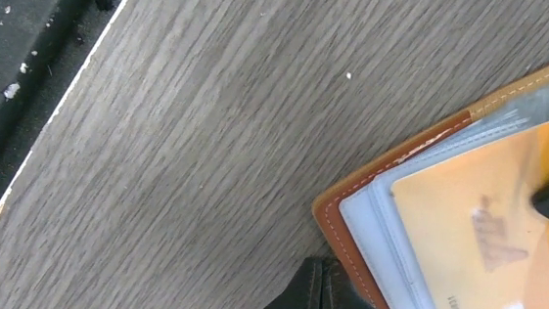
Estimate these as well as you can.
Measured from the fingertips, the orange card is 6 centimeters away.
